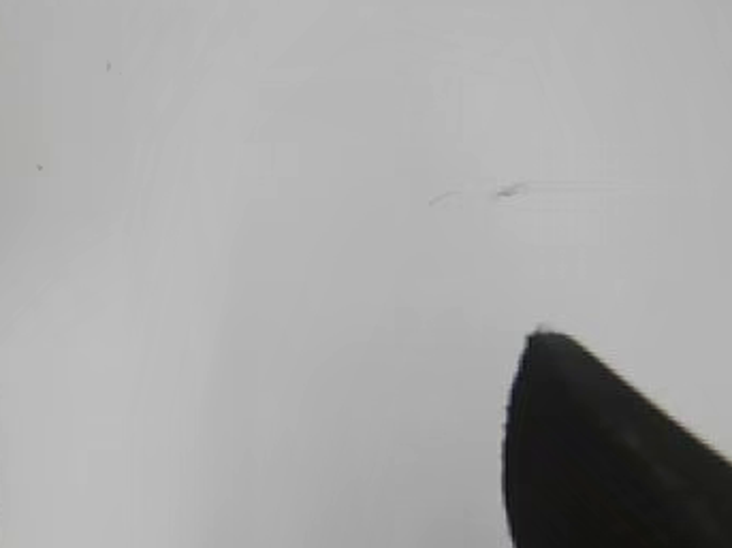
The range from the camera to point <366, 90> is 44.8 centimeters.
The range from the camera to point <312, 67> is 45.3 centimeters.
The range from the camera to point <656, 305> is 40.8 centimeters.
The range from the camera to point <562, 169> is 43.6 centimeters.
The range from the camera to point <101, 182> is 41.5 centimeters.
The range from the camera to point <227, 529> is 35.2 centimeters.
